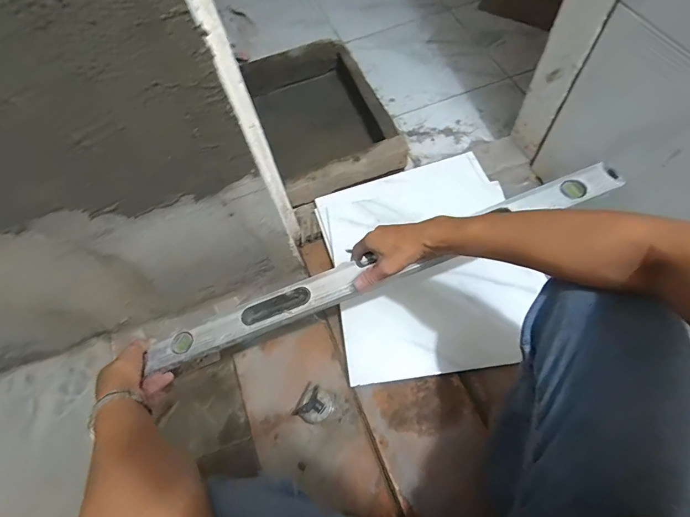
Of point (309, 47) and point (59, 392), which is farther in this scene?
point (309, 47)

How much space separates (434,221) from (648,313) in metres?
0.247

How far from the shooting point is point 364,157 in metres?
0.816

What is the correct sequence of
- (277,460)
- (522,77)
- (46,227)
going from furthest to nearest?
(522,77), (277,460), (46,227)

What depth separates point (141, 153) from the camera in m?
0.447

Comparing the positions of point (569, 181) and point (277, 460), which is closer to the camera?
point (569, 181)

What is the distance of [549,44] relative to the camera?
0.673 m

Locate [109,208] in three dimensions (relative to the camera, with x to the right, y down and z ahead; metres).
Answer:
(-0.323, -0.069, 0.501)

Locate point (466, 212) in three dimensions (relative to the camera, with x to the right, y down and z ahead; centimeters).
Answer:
(26.1, -9.8, 78.1)

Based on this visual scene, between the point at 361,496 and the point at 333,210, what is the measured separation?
0.549m

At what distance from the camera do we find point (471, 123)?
0.976m

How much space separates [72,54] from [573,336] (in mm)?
571

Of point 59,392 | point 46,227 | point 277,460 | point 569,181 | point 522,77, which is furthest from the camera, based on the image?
point 522,77

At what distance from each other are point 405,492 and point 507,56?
1.096 m

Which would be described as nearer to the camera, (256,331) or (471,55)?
(256,331)

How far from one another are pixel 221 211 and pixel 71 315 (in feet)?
1.189

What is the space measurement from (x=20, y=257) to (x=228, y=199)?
29.8cm

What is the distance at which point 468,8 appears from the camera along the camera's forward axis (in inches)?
44.88

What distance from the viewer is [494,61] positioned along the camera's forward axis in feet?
3.366

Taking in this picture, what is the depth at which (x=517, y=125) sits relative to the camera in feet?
2.708

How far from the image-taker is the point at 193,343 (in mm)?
547

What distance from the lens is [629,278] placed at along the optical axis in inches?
13.31

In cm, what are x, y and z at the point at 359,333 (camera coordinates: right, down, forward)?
(2.8, 14.6, 70.6)
